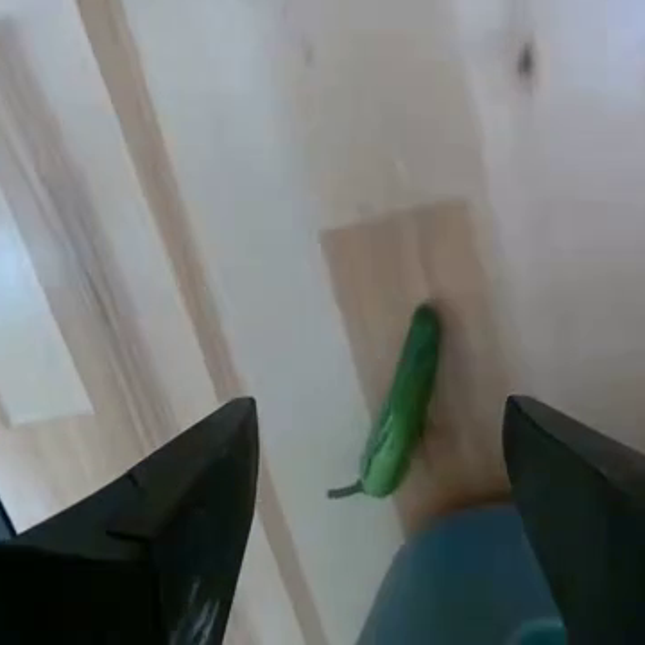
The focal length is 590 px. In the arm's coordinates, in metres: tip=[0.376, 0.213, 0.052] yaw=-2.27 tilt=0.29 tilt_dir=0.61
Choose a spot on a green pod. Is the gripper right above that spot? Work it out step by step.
Green pod: pixel (400, 405)
Spot straight below the gripper: (417, 355)
Gap right in the image ≈ -0.004 m
Gap up in the image ≈ -0.014 m
Image right, in the arm's axes = (cos(yaw), sin(yaw)) = (cos(-2.27), sin(-2.27)) = (-0.644, -0.765)
Image up, in the arm's axes = (-sin(yaw), cos(yaw)) = (0.765, -0.644)
Move = gap right * image right + gap up * image up = -0.004 * (-0.644, -0.765) + (-0.014) * (0.765, -0.644) = (-0.008, 0.012) m
New position = tip + move = (0.376, 0.213) + (-0.008, 0.012) = (0.368, 0.225) m
Distance to move = sqrt((-0.008)^2 + 0.012^2) = 0.014 m
Lined up (within 0.02 m)? 0.014 < 0.02, so yes
